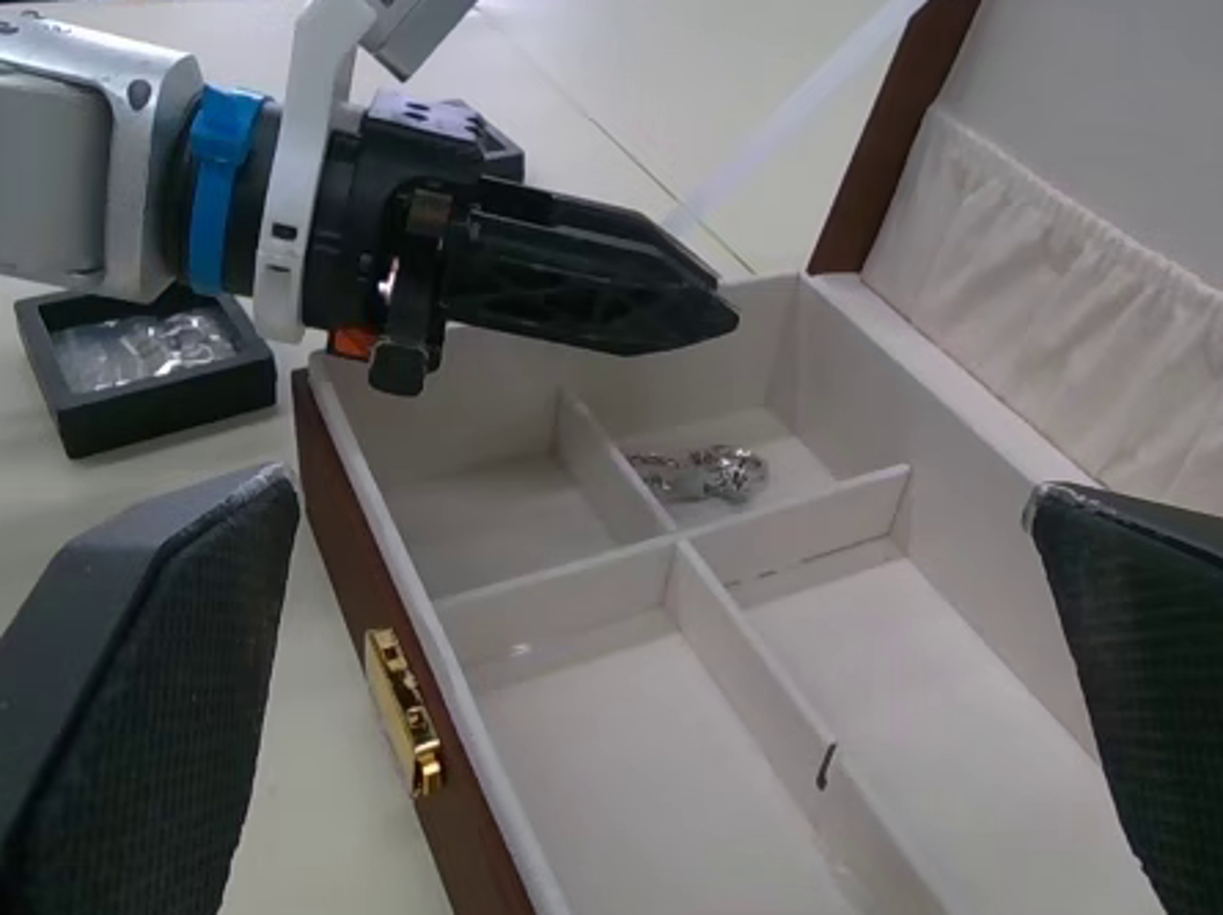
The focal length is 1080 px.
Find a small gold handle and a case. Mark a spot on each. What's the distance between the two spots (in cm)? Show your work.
Small gold handle: pixel (397, 688), depth ≈ 22.1 cm
Case: pixel (757, 776), depth ≈ 26.2 cm
Gap in the image plane ≈ 8.7 cm
Depth gap = 26.2 − 22.1 = 4.1 cm
Total distance = √(gap in the image plane² + depth gap²) = √(8.7² + 4.1²) = 9.6 cm
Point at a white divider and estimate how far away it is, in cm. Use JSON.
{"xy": [633, 515], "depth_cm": 31.1}
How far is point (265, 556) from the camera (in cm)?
9.2
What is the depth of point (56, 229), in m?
0.25
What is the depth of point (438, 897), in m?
0.24
